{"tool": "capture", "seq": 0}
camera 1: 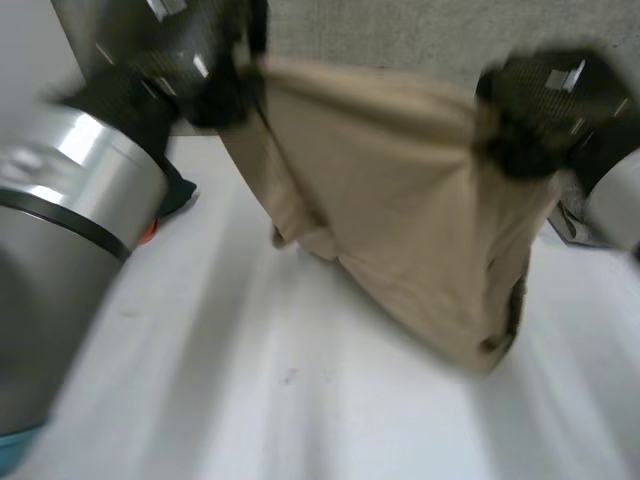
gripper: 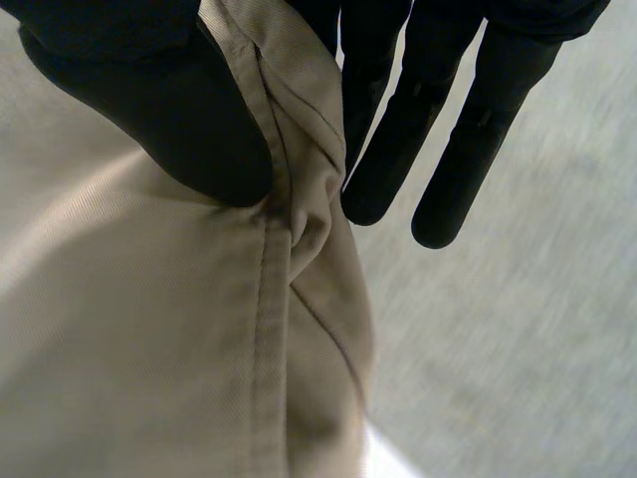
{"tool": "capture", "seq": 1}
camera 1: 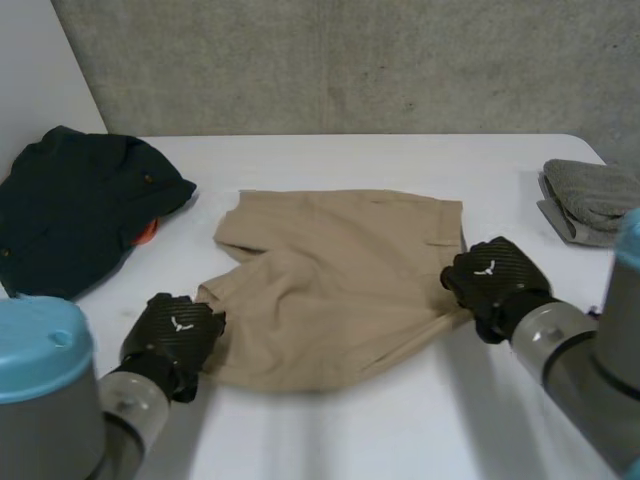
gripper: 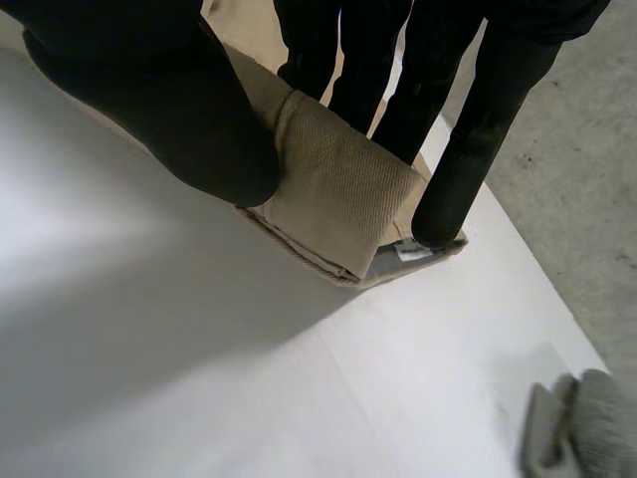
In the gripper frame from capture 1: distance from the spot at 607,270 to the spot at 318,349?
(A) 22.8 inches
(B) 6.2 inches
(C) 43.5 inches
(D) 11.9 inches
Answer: A
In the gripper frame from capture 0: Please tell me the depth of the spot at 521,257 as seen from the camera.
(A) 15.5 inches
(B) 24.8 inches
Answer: B
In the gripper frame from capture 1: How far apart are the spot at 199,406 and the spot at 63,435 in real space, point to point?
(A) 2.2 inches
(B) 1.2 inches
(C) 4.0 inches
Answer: A
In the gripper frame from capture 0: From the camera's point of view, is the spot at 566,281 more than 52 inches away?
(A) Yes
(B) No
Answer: B
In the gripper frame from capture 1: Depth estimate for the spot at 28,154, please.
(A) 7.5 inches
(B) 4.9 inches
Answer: A
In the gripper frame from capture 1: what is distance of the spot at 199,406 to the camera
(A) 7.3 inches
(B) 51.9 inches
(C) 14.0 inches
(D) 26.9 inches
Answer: A
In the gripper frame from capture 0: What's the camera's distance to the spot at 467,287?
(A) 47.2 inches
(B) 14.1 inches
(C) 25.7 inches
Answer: C
